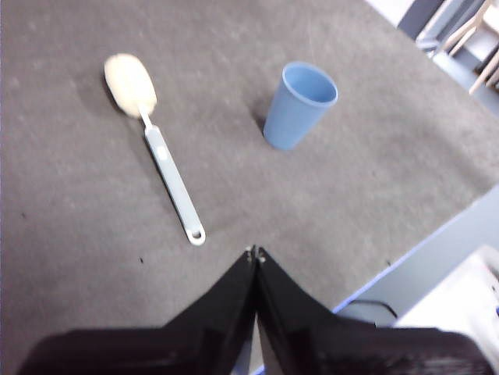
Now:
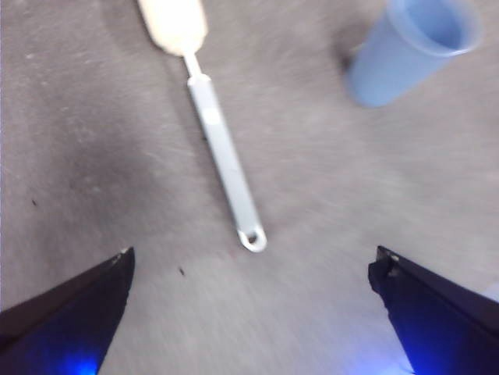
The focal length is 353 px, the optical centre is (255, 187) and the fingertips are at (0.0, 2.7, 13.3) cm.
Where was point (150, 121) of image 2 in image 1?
[114, 159]
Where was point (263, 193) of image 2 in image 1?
[204, 207]
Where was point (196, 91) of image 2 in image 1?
[150, 137]
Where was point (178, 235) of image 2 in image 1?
[138, 236]
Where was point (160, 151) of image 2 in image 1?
[122, 179]
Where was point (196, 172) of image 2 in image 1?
[152, 192]
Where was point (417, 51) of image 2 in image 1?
[303, 102]
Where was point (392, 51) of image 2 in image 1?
[288, 105]
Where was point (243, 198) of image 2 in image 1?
[189, 208]
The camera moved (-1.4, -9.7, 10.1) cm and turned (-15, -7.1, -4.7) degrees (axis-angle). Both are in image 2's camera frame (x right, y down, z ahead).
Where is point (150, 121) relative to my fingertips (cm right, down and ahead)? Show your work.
Match in image 1: (114, 159)
Lens distortion: small
Corrected for the turn = (114, 159) rotated by (15, 7.1, 4.7) degrees = (163, 55)
Parallax in y = 55 − 121 = -66 px
Pixels from centre = 55 − 187 = -132 px
Depth = (focal length × move down − pixels from centre × move ahead) ÷ parallax = (353 × (-9.7) − (-132) × 10.1) ÷ (-66) = (-3424.1 − (-1333.2)) ÷ (-66) = -2090.9 ÷ (-66) = 31.7 cm
Right of the camera = (x − centre x) × depth ÷ focal length = (150 − 255) × 31.7 ÷ 353 = -9.4 cm
Down from the camera = (y − centre y) × depth ÷ focal length = (121 − 187) × 31.7 ÷ 353 = -5.9 cm
From the fingertips = (right, down, depth) − fingertips = (-9.4, -5.9, 31.7) − (0.0, 2.7, 13.3) = (-9.4, -8.6, 18.4) cm
Between the fingers? no
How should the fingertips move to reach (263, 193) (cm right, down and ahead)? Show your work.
Match in image 1: (204, 207)
Lens distortion: small
Corrected for the turn = (204, 207) rotated by (15, 7.1, 4.7) degrees = (250, 111)
Parallax in y = 111 − 193 = -82 px
Pixels from centre = 111 − 187 = -76 px
Depth = (focal length × move down − pixels from centre × move ahead) ÷ parallax = (353 × (-9.7) − (-76) × 10.1) ÷ (-82) = (-3424.1 − (-767.6)) ÷ (-82) = -2656.5 ÷ (-82) = 32.4 cm
Right of the camera = (x − centre x) × depth ÷ focal length = (263 − 255) × 32.4 ÷ 353 = 0.7 cm
Down from the camera = (y − centre y) × depth ÷ focal length = (193 − 187) × 32.4 ÷ 353 = 0.6 cm
From the fingertips = (right, down, depth) − fingertips = (0.7, 0.6, 32.4) − (0.0, 2.7, 13.3) = (0.7, -2.1, 19.1) cm
Between the fingers? no
